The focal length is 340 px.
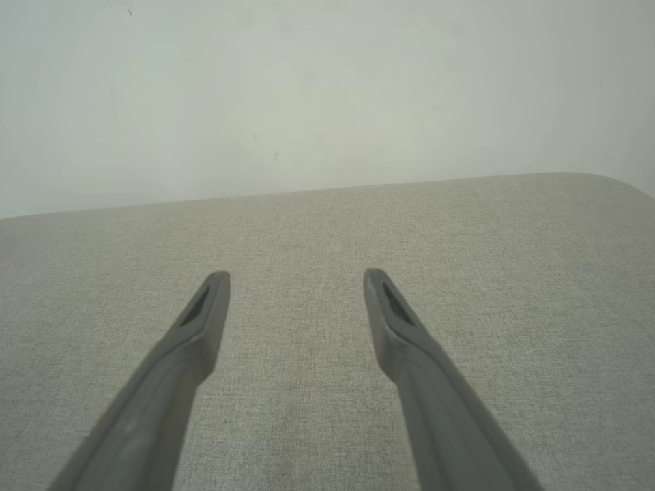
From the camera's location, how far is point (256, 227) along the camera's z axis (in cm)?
37.1

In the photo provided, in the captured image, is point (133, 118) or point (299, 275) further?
point (133, 118)

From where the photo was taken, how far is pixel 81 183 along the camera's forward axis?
0.66 meters

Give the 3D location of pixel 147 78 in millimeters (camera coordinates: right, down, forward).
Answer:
(-300, -280, 553)

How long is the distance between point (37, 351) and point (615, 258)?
1.578 ft

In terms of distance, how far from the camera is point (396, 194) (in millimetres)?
427

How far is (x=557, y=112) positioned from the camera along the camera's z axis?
1.820 feet

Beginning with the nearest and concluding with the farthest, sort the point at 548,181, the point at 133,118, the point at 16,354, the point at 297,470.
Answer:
the point at 297,470 → the point at 16,354 → the point at 548,181 → the point at 133,118

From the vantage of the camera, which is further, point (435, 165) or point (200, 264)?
point (435, 165)

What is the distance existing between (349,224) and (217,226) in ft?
0.50

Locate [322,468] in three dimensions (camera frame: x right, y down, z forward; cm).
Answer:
(-0.2, 12.0, 16.8)

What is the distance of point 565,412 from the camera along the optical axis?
18.2 cm

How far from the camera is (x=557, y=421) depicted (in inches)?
7.03

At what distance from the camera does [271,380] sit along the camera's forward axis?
0.684 ft

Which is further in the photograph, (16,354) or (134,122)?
(134,122)

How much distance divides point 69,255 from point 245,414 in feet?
1.00

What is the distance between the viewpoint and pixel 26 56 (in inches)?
21.21

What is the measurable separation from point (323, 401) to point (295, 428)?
0.076ft

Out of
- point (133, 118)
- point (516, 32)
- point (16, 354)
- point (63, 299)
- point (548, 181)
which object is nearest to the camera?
point (16, 354)

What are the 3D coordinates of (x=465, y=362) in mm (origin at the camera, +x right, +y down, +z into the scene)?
(88, 75, 210)

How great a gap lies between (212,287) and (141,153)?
2.100 ft

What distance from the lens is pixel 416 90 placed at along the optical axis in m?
0.55

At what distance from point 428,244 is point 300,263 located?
0.12 metres
